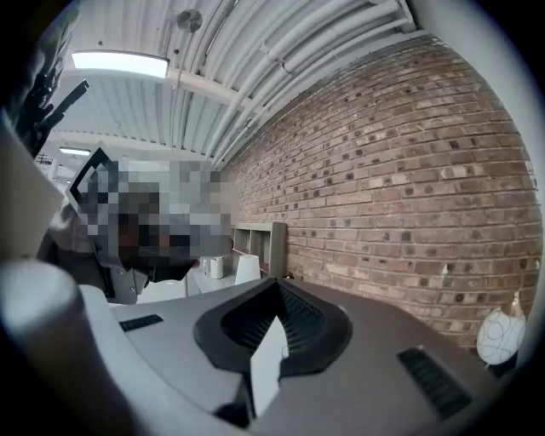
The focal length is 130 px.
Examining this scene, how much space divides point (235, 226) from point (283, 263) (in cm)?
59.9

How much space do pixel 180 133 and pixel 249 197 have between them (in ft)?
6.41

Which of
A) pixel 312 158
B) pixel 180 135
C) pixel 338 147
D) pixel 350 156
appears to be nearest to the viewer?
pixel 350 156

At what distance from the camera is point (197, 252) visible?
5.04 inches

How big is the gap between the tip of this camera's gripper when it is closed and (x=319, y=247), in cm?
62.9

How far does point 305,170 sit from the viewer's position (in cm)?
81.1

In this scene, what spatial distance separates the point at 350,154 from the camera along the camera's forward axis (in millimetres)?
580

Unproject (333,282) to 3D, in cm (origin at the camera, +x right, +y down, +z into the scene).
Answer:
(29.0, 33.0, 58.4)

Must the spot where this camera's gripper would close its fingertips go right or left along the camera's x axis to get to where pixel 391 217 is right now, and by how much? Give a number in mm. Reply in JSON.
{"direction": "right", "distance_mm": 475}

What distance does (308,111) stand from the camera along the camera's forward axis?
0.82 m

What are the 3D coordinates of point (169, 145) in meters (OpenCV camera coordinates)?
(-2.253, -1.519, 2.065)

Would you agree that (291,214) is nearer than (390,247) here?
No

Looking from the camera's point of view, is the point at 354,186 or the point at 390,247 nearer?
the point at 390,247

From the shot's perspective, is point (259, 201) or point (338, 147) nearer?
point (338, 147)

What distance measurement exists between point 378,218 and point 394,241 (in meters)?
0.12

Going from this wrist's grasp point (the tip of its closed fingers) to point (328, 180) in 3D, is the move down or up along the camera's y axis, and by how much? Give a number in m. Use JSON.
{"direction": "up", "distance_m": 0.253}

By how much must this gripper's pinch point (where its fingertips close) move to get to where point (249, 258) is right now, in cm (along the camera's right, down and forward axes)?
(-14.5, 18.2, 60.2)

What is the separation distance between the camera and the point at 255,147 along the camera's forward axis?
1429mm

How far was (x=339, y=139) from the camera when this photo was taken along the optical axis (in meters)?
0.63

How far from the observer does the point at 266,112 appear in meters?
1.18

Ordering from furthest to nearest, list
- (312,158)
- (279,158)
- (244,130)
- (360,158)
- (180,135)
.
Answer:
(180,135) > (244,130) > (279,158) > (312,158) > (360,158)

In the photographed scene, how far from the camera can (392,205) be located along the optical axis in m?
0.42

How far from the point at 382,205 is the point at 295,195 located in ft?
1.72

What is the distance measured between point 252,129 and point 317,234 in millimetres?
1515

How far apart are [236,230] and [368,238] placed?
104.2 cm

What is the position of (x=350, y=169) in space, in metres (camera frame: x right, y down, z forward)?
(0.374, -0.242, 0.579)

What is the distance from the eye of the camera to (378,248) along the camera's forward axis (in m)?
0.45
